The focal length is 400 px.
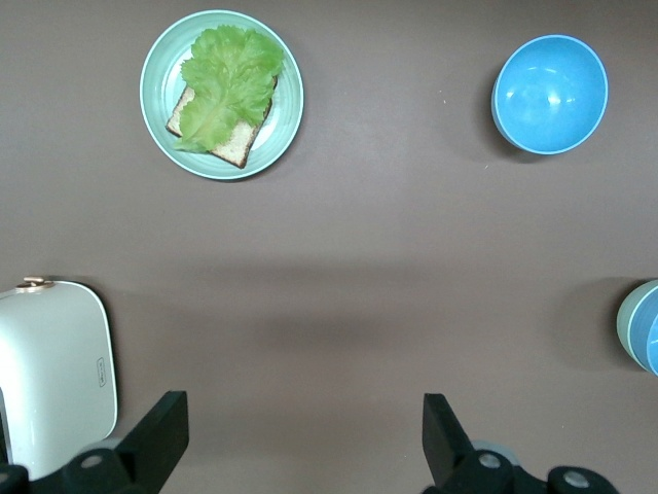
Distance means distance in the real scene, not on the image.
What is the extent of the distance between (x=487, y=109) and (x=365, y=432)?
0.474 metres

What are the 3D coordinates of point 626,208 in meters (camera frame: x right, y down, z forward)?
(0.396, -0.058, 0.531)

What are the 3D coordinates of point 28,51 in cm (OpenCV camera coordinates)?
(-37.9, -24.9, 49.4)

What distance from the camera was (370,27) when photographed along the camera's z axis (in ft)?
1.621

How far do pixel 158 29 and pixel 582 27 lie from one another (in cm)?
53.0

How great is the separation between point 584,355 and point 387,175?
0.381 metres

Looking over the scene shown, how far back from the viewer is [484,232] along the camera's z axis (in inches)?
21.00

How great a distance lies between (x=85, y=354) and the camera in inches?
19.09

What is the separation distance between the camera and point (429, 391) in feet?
1.852

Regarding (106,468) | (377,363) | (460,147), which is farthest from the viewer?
(377,363)

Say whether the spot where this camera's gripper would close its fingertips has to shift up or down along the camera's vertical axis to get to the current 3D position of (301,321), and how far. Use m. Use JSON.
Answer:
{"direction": "down", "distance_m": 0.034}

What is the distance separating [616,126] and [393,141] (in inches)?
11.51

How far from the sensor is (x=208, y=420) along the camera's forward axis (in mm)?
571

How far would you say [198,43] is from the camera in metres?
0.476

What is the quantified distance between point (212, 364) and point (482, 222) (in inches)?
16.52

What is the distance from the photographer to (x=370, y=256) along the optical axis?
1.759 feet

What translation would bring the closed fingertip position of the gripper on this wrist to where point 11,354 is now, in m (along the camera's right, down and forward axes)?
(-0.302, 0.038, 0.220)

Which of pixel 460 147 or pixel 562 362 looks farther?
pixel 562 362

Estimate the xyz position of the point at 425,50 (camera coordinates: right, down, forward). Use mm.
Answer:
(117, -252, 499)

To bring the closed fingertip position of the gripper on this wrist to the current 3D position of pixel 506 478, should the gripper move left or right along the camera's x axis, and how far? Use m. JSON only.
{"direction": "right", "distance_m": 0.053}

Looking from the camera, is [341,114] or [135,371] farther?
[135,371]

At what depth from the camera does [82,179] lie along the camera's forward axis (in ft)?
1.699

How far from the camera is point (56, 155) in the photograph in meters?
0.513

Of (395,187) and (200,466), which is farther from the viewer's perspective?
(200,466)

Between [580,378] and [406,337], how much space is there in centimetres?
26.1

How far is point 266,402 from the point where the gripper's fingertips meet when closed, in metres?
0.438

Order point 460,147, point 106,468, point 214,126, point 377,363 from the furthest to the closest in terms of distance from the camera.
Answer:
point 377,363 → point 460,147 → point 214,126 → point 106,468
